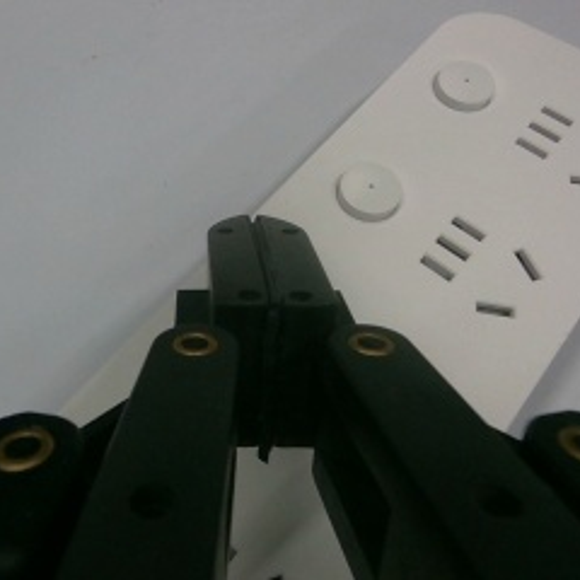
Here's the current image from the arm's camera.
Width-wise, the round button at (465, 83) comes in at 1.5 cm.
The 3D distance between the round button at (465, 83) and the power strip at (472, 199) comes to 3.3 cm.
